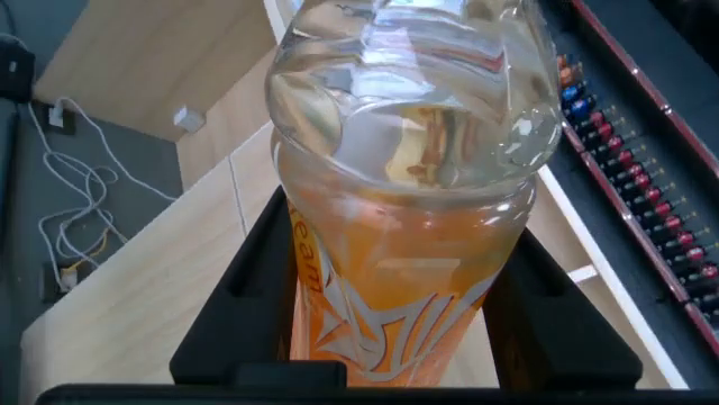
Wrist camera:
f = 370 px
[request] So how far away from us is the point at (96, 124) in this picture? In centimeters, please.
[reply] 130.6 cm.
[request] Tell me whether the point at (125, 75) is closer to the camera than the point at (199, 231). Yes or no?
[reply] No.
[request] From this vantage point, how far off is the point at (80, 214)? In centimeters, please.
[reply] 111.4 cm.
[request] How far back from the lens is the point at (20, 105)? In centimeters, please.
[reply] 116.3 cm.
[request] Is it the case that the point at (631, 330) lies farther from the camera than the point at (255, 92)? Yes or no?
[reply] No.
